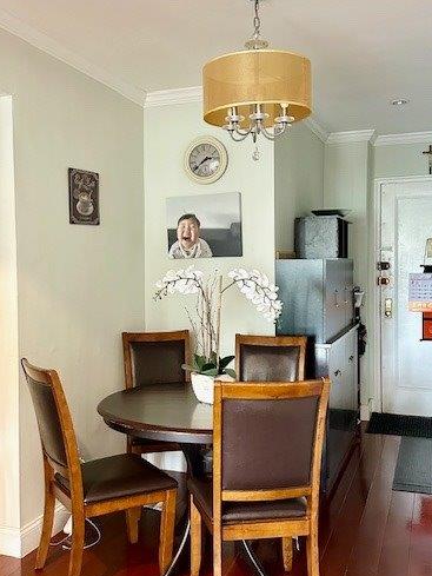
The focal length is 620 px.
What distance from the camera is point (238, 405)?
2.18 meters

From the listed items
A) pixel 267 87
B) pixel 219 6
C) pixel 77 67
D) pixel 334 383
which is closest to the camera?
pixel 267 87

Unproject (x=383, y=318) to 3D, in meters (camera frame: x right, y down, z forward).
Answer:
(1.48, 0.27, 5.50)

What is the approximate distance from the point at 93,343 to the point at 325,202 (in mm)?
2691

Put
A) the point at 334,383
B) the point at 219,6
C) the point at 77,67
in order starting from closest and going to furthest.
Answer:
the point at 219,6 < the point at 77,67 < the point at 334,383

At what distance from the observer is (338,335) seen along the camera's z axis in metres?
4.11

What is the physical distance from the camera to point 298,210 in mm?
4420

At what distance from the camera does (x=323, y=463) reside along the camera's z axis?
11.4 feet

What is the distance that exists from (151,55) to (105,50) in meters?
0.25

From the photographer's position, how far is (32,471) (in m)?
2.99

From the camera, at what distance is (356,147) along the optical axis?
5213mm

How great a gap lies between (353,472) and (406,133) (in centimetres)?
289

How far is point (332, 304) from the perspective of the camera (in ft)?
12.9

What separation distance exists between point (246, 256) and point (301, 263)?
0.35 meters

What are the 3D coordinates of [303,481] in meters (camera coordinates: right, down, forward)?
(0.32, 0.72, 2.32)

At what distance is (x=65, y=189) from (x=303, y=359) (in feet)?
5.11

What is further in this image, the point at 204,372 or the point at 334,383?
the point at 334,383

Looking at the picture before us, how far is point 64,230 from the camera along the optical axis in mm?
3209

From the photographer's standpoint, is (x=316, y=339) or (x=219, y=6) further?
(x=316, y=339)

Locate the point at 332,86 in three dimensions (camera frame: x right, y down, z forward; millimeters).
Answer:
(728, -1258, 3866)

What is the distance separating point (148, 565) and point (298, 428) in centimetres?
110

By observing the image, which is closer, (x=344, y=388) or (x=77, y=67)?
(x=77, y=67)

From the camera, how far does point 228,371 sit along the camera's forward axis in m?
3.00
